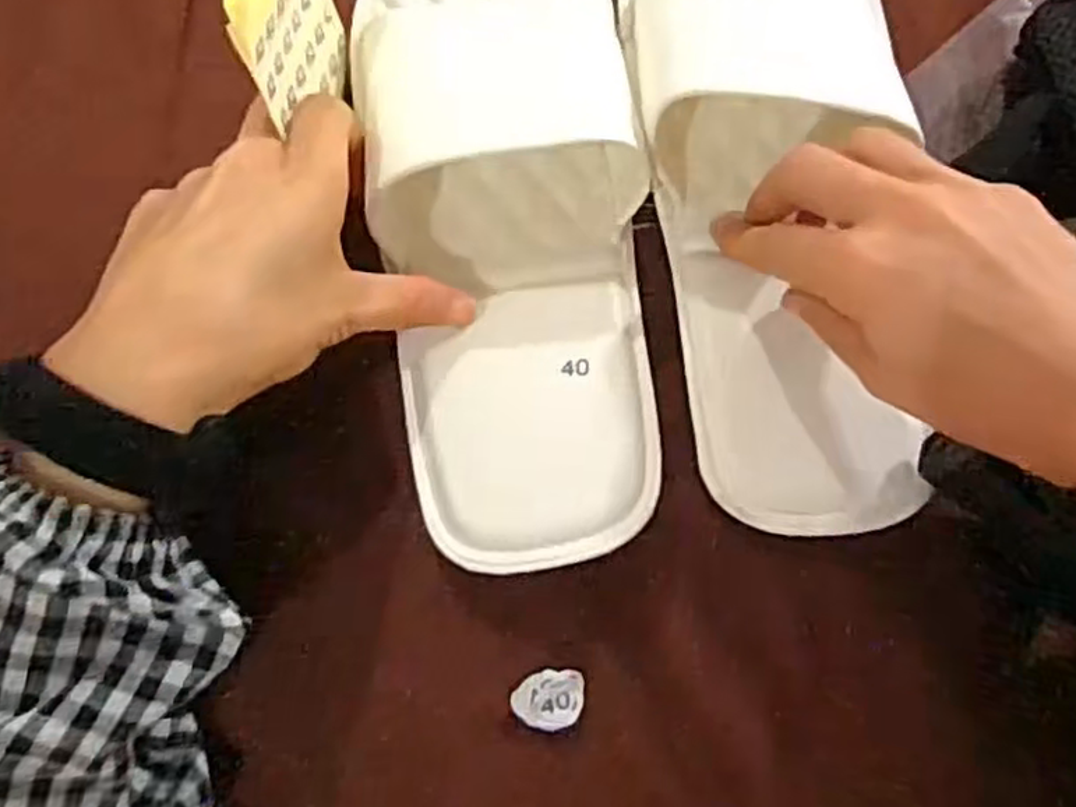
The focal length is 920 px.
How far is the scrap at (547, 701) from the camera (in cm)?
30.5
